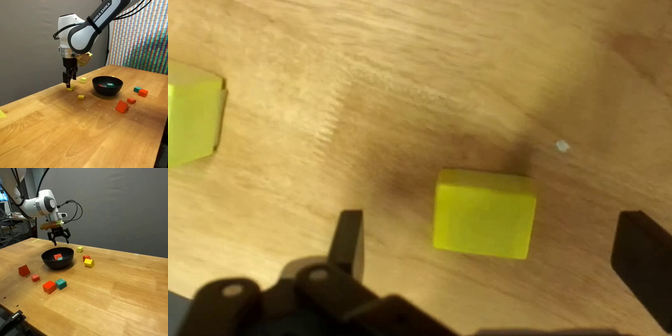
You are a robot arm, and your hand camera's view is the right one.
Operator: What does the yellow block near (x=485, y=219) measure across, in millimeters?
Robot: 37 mm.
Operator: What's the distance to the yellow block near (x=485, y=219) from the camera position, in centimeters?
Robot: 18 cm.
